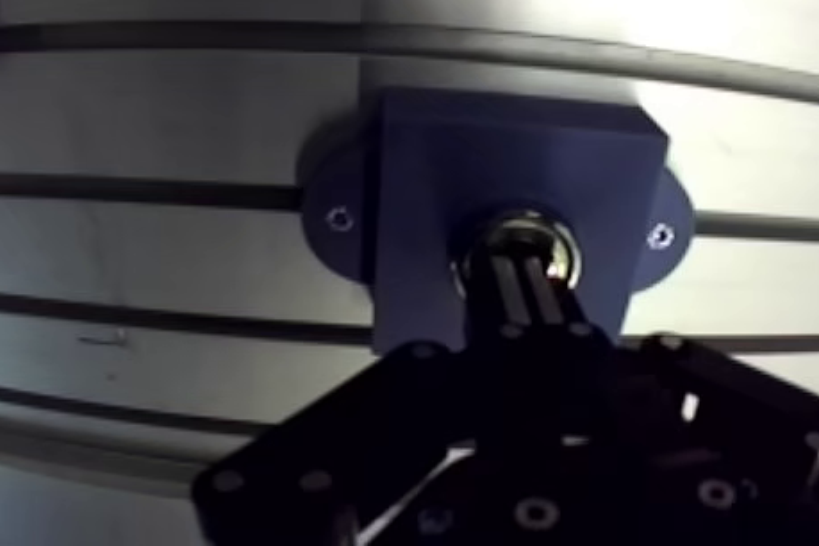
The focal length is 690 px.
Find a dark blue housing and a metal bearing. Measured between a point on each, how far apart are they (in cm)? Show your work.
Dark blue housing: at (514, 161), depth ~ 17.0 cm
Metal bearing: at (554, 231), depth ~ 17.5 cm
Difference in the image plane ~ 2.1 cm
Depth difference = 17.5 - 17.0 = 0.5 cm
Straight-line distance = sqrt(difference in the image plane**2 + depth difference**2) = sqrt(2.1**2 + 0.5**2) = 2.2 cm
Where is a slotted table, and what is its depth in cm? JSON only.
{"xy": [140, 252], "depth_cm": 21.5}
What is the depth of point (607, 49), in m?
0.186
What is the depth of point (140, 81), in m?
0.187
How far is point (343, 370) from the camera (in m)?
0.236
